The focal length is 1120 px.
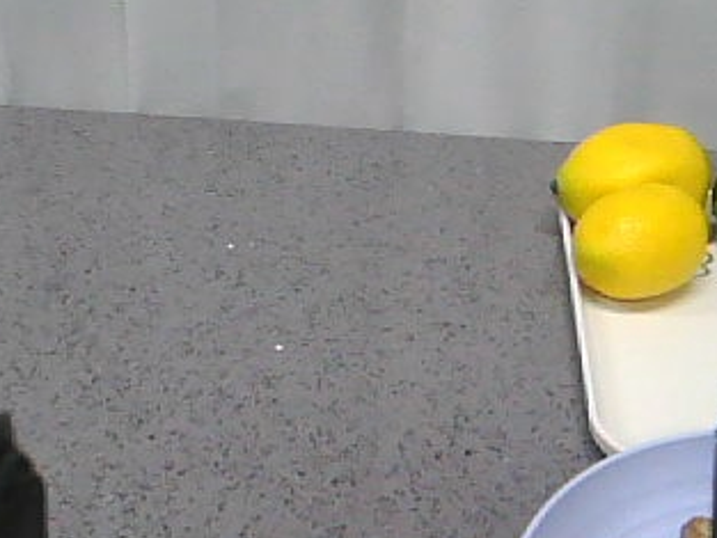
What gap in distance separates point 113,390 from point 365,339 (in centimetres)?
11.7

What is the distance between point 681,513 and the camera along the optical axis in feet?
1.333

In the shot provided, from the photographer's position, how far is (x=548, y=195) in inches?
26.73

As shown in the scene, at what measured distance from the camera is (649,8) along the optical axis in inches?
28.07

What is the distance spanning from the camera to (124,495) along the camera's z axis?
1.414 ft

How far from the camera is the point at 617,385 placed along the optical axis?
1.640 feet

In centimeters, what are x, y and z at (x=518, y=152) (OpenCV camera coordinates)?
(10.6, -7.7, 73.6)

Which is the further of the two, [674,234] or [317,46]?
[317,46]

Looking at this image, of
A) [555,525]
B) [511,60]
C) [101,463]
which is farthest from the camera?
[511,60]

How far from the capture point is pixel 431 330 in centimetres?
54.0

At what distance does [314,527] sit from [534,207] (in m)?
0.304

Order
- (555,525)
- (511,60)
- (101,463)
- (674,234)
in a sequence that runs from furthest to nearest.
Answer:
1. (511,60)
2. (674,234)
3. (101,463)
4. (555,525)

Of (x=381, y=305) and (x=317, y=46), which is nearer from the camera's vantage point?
(x=381, y=305)

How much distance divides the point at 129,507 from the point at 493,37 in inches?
16.88

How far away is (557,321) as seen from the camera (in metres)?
0.548

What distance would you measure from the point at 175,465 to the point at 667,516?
0.189 metres

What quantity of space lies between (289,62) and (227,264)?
0.208 meters

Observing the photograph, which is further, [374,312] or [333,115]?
[333,115]

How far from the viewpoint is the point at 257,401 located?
486 millimetres

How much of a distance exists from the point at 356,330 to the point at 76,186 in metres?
0.226

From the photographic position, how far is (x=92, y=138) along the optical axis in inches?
29.12

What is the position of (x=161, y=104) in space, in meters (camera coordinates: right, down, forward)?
(-0.134, -0.112, 0.771)

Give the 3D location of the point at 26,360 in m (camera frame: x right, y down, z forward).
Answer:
(-0.148, 0.041, 0.510)
